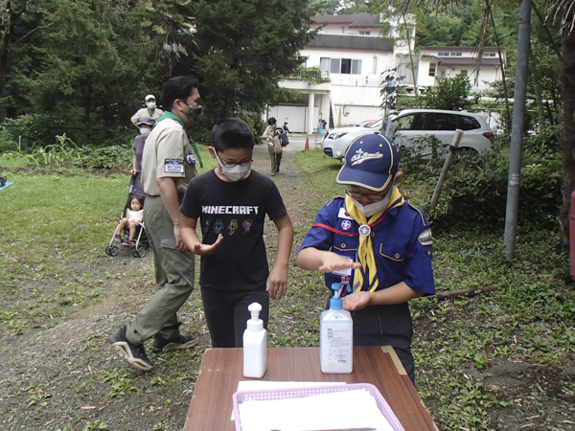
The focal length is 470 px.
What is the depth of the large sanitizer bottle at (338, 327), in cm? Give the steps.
Opposite edges: (336, 283), (336, 373)
Real span ~ 31.8 cm
Span in the image = 373 - 283 = 90 px
Distance from the camera = focal length * real span / span in the image = 470 * 31.8 / 90 = 166.1 cm
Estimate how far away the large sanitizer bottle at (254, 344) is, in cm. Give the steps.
Opposite edges: (254, 302), (254, 378)
Real span ~ 26.9 cm
Span in the image = 378 - 302 = 76 px
Distance from the camera = focal length * real span / span in the image = 470 * 26.9 / 76 = 166.4 cm
